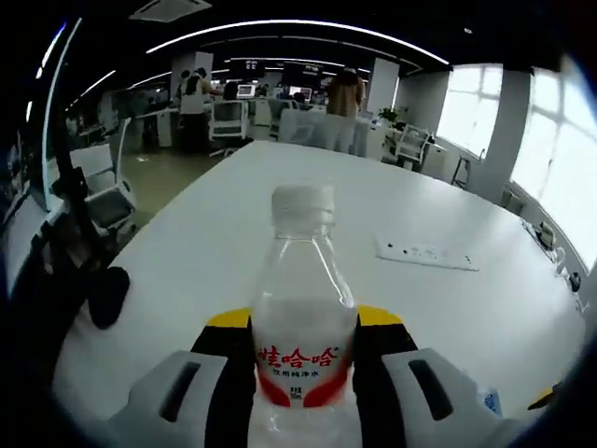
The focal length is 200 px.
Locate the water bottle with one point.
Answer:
(301, 317)

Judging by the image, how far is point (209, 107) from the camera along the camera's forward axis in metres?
2.258

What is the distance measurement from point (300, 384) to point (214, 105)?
111.13 inches

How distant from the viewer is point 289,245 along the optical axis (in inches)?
3.36

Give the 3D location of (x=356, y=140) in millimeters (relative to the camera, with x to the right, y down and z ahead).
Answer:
(256, -398, 885)

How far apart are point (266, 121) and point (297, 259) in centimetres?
418.2

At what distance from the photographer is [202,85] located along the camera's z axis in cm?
213.8

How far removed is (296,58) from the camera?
146.47 inches

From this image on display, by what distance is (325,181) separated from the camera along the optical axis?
540 mm

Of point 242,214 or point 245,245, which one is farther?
point 242,214

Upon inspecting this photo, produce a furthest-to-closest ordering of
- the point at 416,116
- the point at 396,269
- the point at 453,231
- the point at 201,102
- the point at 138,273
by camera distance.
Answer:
1. the point at 416,116
2. the point at 201,102
3. the point at 453,231
4. the point at 396,269
5. the point at 138,273

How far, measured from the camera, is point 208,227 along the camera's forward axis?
0.329 metres

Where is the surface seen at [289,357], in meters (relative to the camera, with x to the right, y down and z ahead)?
(-0.007, 0.063, 0.076)

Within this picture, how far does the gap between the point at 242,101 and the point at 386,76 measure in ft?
13.691

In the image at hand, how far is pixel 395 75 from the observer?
3.799 metres

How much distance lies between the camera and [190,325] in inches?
7.23

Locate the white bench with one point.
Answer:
[448,308]

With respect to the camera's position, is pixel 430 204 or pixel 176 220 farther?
pixel 430 204

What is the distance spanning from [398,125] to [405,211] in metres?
3.075
